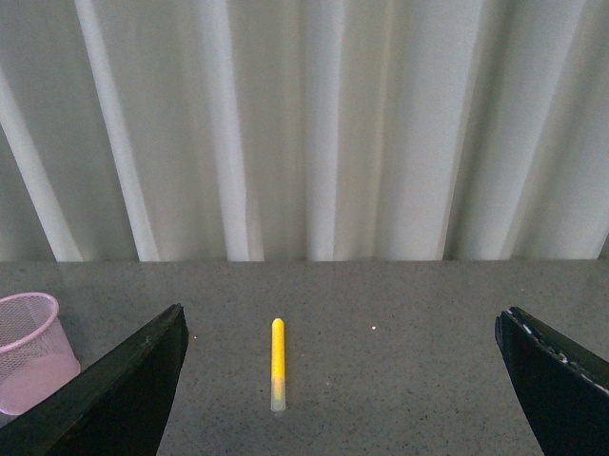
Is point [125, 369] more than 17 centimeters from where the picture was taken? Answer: No
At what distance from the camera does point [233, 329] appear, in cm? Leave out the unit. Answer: 49.9
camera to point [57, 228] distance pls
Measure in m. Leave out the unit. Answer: 0.620
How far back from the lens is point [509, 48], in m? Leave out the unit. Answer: 0.508
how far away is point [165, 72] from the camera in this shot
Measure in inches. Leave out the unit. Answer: 20.9
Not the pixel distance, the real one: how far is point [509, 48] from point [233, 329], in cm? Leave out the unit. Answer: 52.9
